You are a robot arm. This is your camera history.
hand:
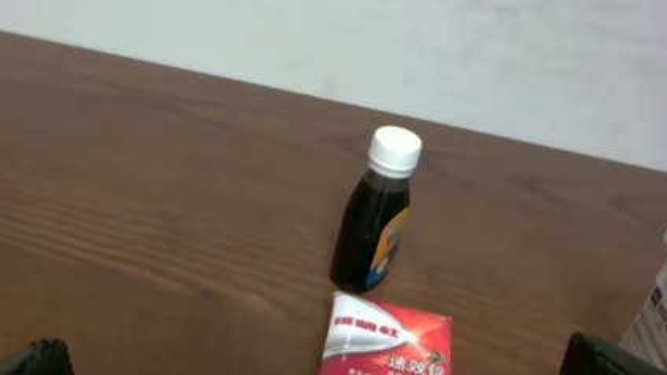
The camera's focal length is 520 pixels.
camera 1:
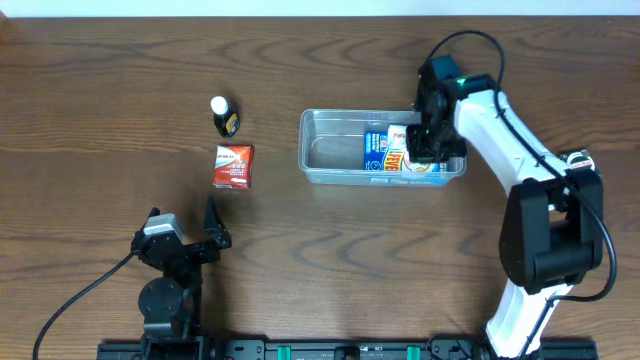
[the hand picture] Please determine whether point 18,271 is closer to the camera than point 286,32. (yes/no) yes
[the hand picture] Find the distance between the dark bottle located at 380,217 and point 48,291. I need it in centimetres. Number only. 20.9
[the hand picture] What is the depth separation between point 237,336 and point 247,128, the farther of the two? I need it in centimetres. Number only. 21.7
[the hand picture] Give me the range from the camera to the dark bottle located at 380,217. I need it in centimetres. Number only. 32.4
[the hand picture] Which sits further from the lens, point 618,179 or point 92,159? point 618,179
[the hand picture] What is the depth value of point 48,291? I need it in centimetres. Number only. 30.4
